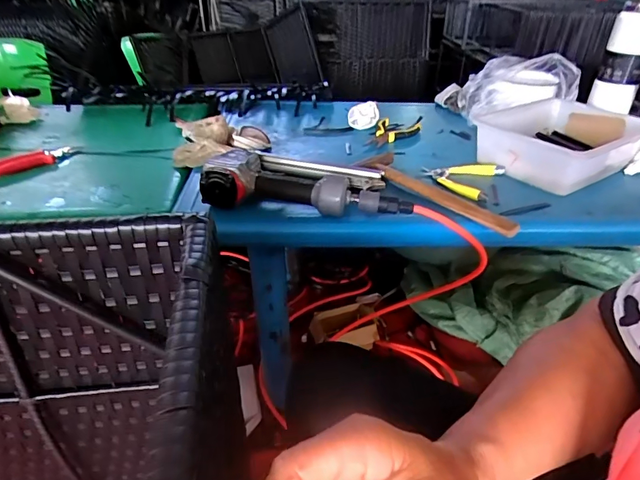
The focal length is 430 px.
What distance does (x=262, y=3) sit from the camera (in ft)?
6.38

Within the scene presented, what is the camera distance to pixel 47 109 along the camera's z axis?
0.98 m

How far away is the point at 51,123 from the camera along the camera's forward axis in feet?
3.05

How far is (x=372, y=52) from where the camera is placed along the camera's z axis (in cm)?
206.6

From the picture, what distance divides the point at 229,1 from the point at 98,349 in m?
1.90

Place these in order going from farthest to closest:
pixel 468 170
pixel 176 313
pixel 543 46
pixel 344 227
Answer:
pixel 543 46, pixel 468 170, pixel 344 227, pixel 176 313

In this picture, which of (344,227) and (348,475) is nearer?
(348,475)

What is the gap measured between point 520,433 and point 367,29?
6.720ft

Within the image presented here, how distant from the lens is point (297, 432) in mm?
869

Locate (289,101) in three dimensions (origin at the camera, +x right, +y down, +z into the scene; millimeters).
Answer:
(-72, -322, 1004)

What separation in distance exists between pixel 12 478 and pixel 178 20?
1.92 m

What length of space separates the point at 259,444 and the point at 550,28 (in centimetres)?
157.3

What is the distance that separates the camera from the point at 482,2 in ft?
5.98

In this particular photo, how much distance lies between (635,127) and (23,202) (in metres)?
0.97

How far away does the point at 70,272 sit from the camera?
35.3 centimetres

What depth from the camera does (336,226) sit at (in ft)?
1.90

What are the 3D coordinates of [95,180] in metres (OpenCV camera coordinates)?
(-0.354, -0.094, 0.678)

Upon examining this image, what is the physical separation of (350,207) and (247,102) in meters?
0.56

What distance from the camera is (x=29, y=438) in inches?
18.35

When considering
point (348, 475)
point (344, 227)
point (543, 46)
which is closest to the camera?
point (348, 475)

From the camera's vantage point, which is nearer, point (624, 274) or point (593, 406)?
point (593, 406)

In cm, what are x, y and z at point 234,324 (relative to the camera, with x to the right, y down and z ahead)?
(-21.7, 21.3, 108.9)

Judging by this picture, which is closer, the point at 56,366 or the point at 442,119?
the point at 56,366
